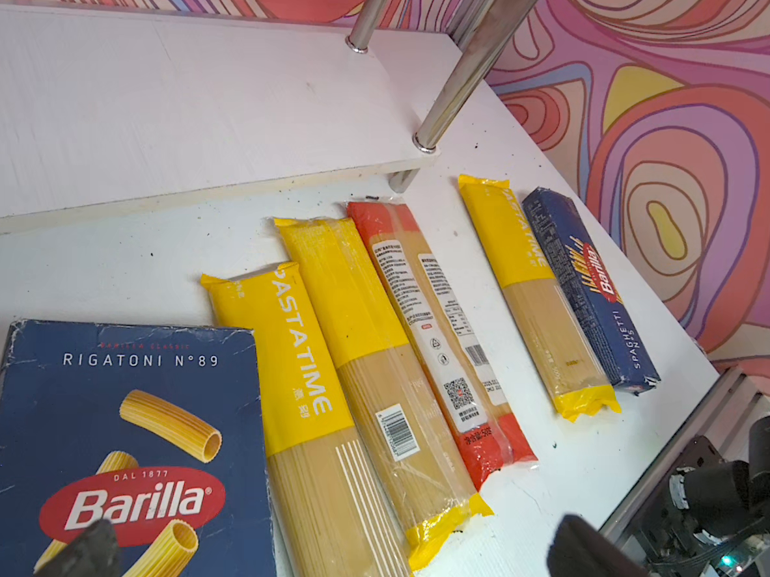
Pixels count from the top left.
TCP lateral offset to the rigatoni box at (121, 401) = Left: 118 millimeters
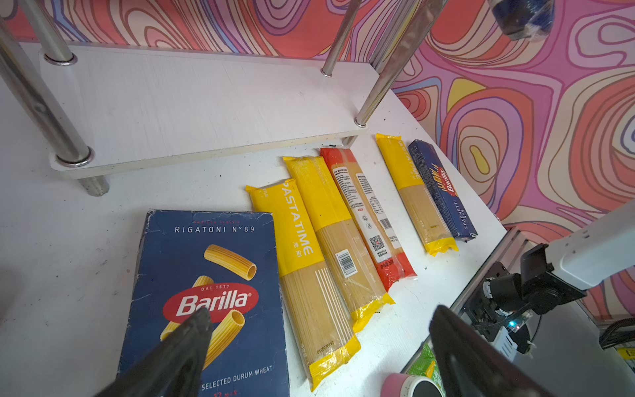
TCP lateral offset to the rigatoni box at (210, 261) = Left: 120 millimeters
